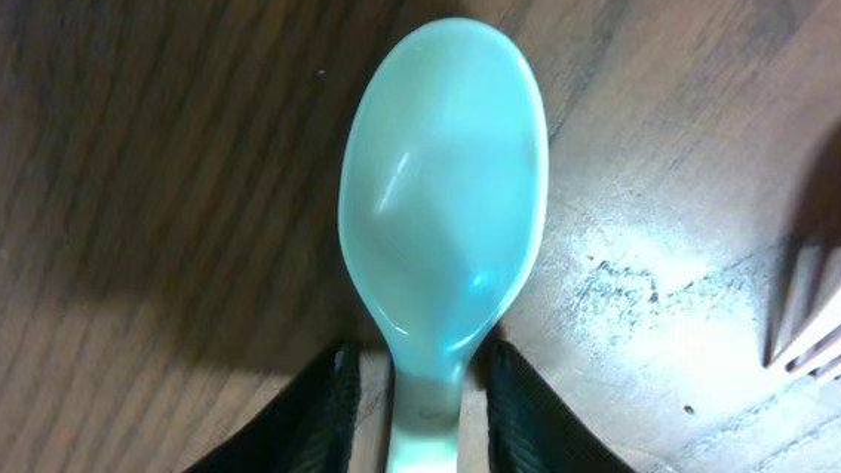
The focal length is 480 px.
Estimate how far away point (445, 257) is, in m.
0.078
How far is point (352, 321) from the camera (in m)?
0.093
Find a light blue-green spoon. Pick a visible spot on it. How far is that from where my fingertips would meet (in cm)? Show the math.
Where the fingertips would meet: at (415, 381), depth ≈ 9.5 cm
Light blue-green spoon: at (442, 196), depth ≈ 7.6 cm
Forward = object depth - fingertip depth = 7.6 - 9.5 = -1.9 cm
Right of the fingertips ≈ 0.4 cm
Down from the fingertips ≈ -3.6 cm
Total distance = sqrt(forward^2 + right^2 + down^2) = sqrt((-1.9)^2 + 0.4^2 + (-3.6)^2) = 4.1 cm
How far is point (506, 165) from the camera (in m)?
0.075
